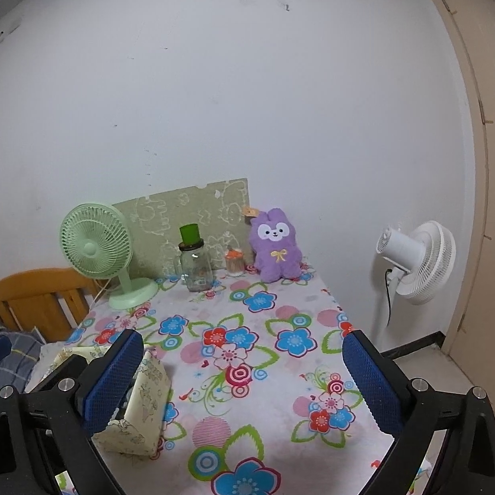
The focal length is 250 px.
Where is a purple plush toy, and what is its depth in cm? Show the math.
Location: (278, 256)
Edges: (253, 249), (295, 241)
Apparent size = sqrt((295 - 253)^2 + (249 - 241)^2) = 43 px
Physical size: about 12.5 cm
Depth = focal length * physical size / apparent size = 250 * 12.5 / 43 = 72.7 cm
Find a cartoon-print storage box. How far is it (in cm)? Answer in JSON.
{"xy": [134, 427], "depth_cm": 22.9}
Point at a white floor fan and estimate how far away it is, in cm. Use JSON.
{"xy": [422, 258], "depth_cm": 63.4}
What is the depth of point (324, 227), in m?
0.801
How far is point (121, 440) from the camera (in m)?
0.230
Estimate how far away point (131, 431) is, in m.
0.223
